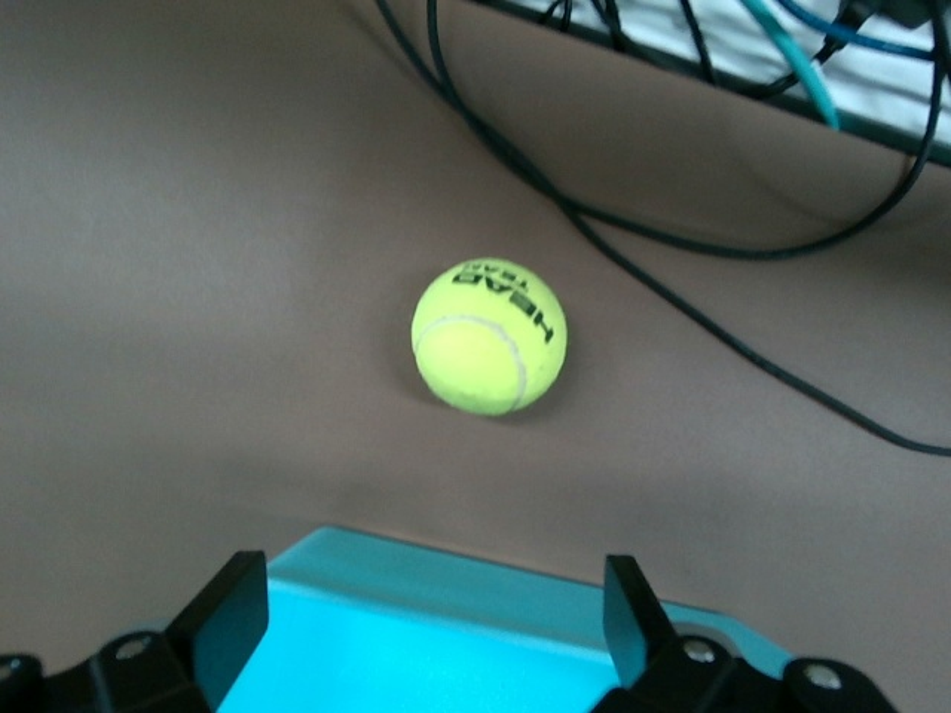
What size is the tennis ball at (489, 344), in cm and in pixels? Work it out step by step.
Actual size ≈ 6.5 cm
Opposite edges: (489, 259), (489, 415)
Size in pixels = 415 - 259 = 156 px
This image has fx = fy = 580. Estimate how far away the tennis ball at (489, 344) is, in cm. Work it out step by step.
Depth = focal length * actual size / size in pixels = 580 * 6.5 / 156 = 24.2 cm
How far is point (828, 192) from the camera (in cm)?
30.0
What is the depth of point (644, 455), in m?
0.289
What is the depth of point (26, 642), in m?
0.264
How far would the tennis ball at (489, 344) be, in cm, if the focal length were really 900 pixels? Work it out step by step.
Depth = focal length * actual size / size in pixels = 900 * 6.5 / 156 = 37.5 cm
